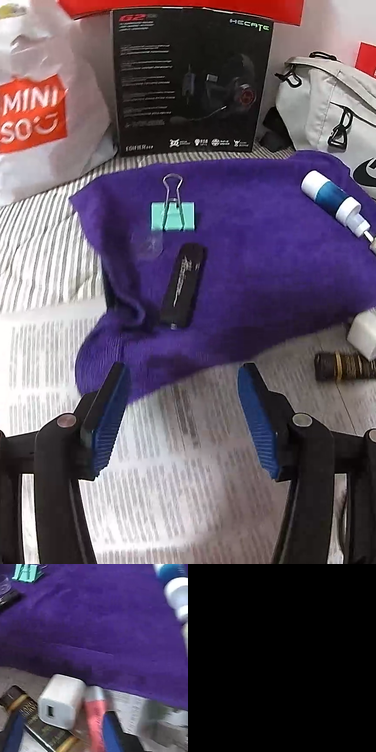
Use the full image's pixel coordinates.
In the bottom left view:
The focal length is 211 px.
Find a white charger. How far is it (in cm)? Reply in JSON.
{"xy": [60, 703], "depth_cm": 13.8}
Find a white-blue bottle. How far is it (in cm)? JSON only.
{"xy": [183, 594], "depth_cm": 17.8}
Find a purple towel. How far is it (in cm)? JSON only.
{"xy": [93, 608], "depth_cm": 22.4}
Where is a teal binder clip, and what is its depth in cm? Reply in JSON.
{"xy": [26, 571], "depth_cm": 27.5}
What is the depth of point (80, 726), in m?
0.158
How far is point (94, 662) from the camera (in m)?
0.149
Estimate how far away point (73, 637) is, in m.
0.205
